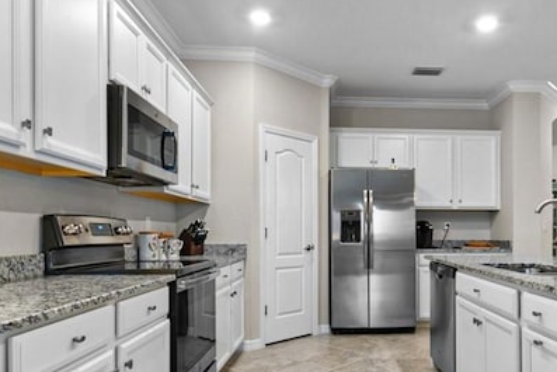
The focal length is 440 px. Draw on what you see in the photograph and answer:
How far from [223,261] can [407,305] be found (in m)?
2.18

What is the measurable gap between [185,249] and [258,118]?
135 cm

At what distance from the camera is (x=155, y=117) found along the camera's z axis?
8.63 ft

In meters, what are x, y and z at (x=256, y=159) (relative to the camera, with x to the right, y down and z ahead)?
(-0.19, -0.24, 4.12)

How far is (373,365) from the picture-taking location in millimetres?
3381

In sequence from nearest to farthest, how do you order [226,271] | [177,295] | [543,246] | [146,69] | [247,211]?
[177,295] < [146,69] < [226,271] < [247,211] < [543,246]

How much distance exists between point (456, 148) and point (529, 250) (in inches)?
57.1

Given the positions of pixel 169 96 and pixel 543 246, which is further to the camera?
pixel 543 246

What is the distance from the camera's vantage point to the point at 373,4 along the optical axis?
3.27 metres

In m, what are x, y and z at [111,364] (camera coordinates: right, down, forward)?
(-0.57, 0.62, 1.60)

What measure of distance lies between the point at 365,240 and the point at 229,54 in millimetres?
2217

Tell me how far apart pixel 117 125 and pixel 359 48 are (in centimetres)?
254

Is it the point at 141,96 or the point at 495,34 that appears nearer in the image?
the point at 141,96

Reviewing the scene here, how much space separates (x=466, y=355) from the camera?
250cm

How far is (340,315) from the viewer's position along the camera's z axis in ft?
14.6

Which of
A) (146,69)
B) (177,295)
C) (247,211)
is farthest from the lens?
(247,211)

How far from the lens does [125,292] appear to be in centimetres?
169

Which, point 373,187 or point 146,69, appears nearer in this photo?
point 146,69

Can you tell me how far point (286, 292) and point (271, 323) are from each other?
0.32m

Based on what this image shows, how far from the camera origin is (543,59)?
13.4 feet

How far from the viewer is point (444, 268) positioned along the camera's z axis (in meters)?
2.92

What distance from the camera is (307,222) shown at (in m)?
4.44

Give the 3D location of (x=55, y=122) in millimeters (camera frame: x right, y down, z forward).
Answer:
(-836, -234, 1822)
